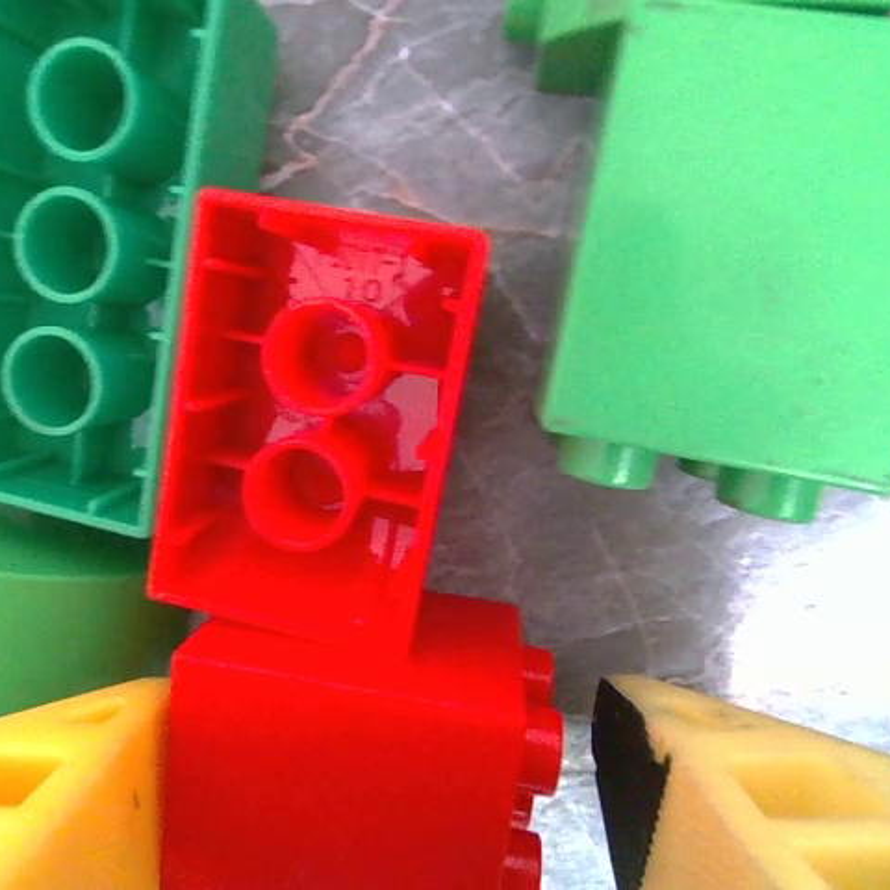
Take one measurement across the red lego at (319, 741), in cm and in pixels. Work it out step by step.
Actual size ~ 4.2 cm
Opposite edges: (167, 741), (560, 741)
Size in the image = 560 - 167 = 393 px
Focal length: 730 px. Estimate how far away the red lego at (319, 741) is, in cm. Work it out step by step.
Depth = focal length * actual size / size in the image = 730 * 4.2 / 393 = 7.8 cm
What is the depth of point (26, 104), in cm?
9.0
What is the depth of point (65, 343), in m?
0.093
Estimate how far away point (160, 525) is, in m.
0.077
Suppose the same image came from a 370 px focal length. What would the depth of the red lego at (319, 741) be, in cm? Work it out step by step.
Depth = focal length * actual size / size in the image = 370 * 4.2 / 393 = 4.0 cm
